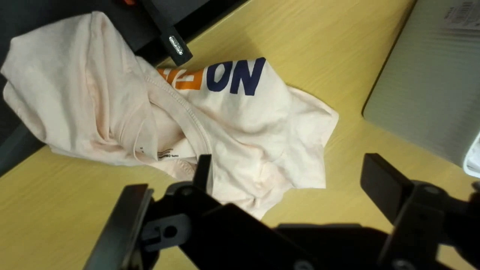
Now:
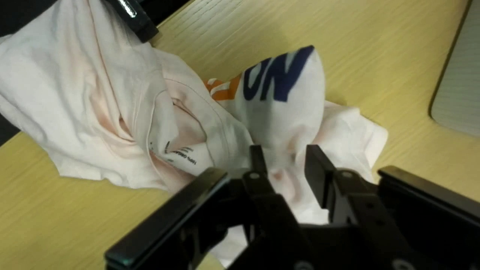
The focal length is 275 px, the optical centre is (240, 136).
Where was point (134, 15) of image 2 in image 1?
[181, 53]
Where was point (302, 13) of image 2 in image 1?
[291, 43]
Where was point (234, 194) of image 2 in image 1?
on the gripper
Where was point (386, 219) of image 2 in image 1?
on the gripper
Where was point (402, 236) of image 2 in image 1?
on the gripper
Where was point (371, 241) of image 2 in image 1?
on the gripper
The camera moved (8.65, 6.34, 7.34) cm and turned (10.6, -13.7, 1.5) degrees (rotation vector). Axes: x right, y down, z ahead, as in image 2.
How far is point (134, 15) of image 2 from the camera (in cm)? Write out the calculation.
Same point in image 1: (181, 53)
Lens distortion: small
Corrected for the turn = (181, 53) rotated by (-10.6, 13.7, -1.5) degrees = (247, 108)
Parallax in x = 247 - 134 = 113 px
Pixels from centre = 247 - 240 = 7 px
Depth = (focal length · move right - pixels from centre · move ahead) / parallax = (275 · 8.65 - 7 · 7.34) / 113 = (2378.75 - 51.38) / 113 = 2327.37 / 113 = 20.6 cm
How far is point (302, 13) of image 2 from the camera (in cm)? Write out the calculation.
Same point in image 1: (291, 43)
Lens distortion: small
Corrected for the turn = (291, 43) rotated by (-10.6, 13.7, -1.5) degrees = (358, 90)
Parallax in y = 90 - 13 = 77 px
Pixels from centre = 90 - 136 = -46 px
Depth = (focal length · move down - pixels from centre · move ahead) / parallax = (275 · 6.34 - (-46) · 7.34) / 77 = (1743.5 - (-337.64)) / 77 = 2081.14 / 77 = 27.0 cm
